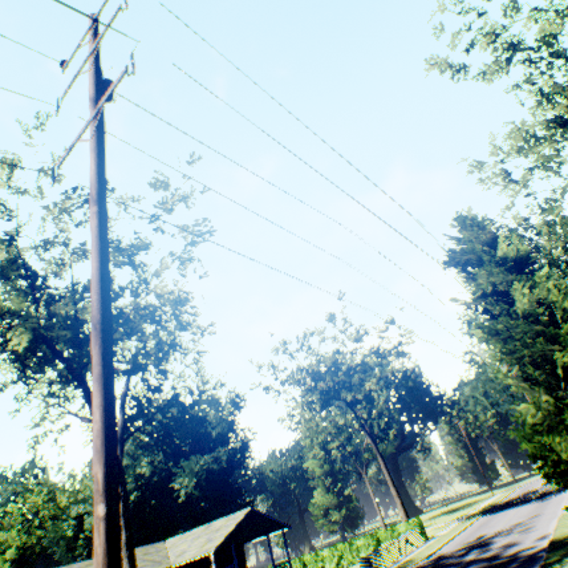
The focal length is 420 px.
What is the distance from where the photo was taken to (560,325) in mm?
20574

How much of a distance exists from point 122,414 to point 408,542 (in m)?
28.0

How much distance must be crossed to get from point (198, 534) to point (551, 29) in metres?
44.6

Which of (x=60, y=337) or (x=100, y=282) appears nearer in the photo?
(x=100, y=282)

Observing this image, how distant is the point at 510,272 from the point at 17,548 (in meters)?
86.6

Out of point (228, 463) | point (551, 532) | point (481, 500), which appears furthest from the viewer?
point (481, 500)

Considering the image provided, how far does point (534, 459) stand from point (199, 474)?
40146mm

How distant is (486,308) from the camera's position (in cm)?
2443

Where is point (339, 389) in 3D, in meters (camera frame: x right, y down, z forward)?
(6.18, 11.30, 49.15)

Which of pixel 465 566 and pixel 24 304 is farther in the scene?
pixel 465 566

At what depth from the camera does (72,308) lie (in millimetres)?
18381

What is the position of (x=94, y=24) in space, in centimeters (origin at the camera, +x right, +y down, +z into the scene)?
(-335, -462, 704)

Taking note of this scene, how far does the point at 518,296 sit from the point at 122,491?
2114cm

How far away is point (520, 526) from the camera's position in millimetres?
30286

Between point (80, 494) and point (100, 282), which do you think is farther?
point (80, 494)

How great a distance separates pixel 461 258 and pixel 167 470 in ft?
155

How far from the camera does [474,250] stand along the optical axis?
79.3ft

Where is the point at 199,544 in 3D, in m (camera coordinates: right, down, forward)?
(-6.87, 20.91, 37.94)

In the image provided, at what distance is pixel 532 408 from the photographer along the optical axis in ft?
68.9

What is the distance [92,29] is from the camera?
6.96 metres

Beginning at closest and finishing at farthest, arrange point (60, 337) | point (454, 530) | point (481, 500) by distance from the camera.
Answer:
point (60, 337) → point (454, 530) → point (481, 500)

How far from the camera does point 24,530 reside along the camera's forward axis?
76575mm

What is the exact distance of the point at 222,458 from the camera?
2215 inches
